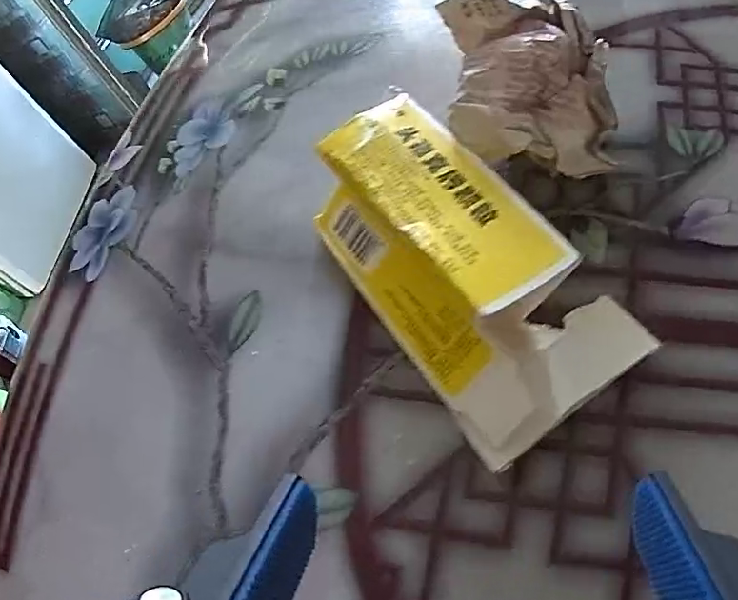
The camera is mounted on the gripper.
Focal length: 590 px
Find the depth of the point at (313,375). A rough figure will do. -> Roughly 24 centimetres
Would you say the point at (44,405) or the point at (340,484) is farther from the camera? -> The point at (44,405)
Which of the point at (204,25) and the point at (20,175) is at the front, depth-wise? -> The point at (204,25)
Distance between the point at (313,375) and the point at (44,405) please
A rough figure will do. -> Roughly 18 centimetres
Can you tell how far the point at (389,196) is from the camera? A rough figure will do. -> Roughly 20 centimetres
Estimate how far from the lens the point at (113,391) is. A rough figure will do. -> Roughly 28 centimetres
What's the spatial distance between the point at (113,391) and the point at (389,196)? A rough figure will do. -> Roughly 18 centimetres
